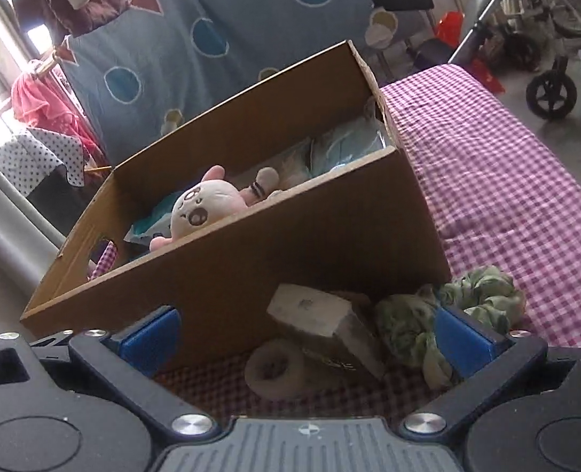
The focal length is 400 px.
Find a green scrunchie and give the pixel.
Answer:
(462, 304)

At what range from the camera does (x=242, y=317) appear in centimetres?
27.7

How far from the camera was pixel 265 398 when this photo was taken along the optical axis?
265mm

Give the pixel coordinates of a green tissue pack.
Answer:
(329,315)

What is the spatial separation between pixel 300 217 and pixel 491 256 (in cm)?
14.1

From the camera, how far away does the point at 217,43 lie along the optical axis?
1608 millimetres

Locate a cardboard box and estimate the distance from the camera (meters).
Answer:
[313, 256], 0.238 meters

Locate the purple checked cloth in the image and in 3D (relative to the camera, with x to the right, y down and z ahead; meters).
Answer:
(526, 197), at (0.183, -0.028, 0.269)

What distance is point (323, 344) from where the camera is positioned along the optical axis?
202 mm

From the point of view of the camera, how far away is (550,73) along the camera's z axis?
2.842 ft

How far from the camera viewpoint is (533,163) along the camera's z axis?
289mm

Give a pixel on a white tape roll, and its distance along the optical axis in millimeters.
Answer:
(273,368), 278 millimeters

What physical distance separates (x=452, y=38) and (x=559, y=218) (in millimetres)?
1220

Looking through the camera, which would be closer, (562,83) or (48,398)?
(48,398)

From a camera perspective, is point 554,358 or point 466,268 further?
point 466,268

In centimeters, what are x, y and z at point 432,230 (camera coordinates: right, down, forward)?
(8.3, -0.2, 22.4)

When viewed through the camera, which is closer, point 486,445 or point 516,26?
point 486,445

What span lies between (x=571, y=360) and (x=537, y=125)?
1181 millimetres

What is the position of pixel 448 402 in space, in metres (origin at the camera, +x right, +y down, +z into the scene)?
(0.030, 0.032, 0.067)

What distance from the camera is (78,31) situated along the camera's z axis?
1.18 meters

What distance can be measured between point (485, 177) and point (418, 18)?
4.978ft

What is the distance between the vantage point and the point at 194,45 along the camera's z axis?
1.62m

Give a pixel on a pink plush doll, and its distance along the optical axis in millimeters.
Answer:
(206, 208), 364 millimeters
